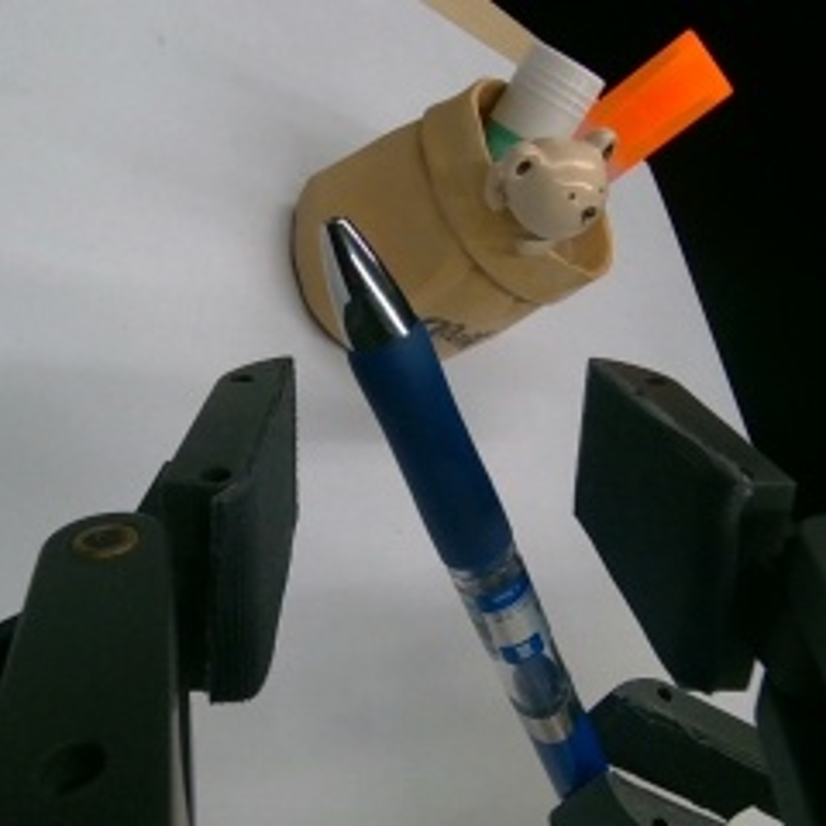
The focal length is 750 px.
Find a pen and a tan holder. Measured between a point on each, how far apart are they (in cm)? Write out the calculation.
Pen: at (435, 449), depth ~ 10.9 cm
Tan holder: at (418, 208), depth ~ 22.0 cm
Offset in the image plane ~ 6.6 cm
Depth offset = 22.0 - 10.9 = 11.1 cm
Distance = sqrt(offset in the image plane**2 + depth offset**2) = sqrt(6.6**2 + 11.1**2) = 12.9 cm
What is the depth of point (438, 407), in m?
0.11
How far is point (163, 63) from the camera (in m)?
0.24
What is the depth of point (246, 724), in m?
0.18
